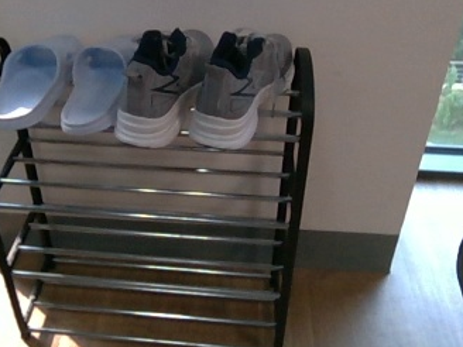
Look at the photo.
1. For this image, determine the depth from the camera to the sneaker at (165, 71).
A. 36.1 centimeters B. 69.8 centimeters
B.
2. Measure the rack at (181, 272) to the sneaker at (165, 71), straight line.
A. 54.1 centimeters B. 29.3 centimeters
A.
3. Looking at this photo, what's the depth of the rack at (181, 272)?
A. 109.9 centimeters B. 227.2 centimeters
A.
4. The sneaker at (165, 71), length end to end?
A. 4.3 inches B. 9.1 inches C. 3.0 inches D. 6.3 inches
D.
